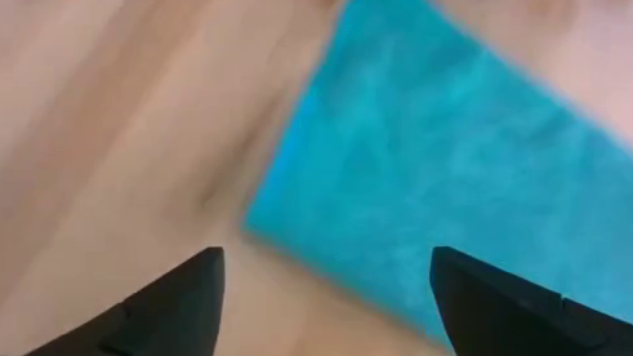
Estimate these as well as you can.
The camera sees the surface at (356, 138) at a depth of 0.18m.
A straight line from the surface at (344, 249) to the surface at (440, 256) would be 0.06m long.
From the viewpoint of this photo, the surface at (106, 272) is 0.13m away.
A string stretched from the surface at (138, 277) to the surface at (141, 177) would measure 0.03m.
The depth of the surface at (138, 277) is 0.13m.
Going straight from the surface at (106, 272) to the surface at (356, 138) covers 0.11m.
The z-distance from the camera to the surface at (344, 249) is 0.16m.
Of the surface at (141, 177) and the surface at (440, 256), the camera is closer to the surface at (440, 256).
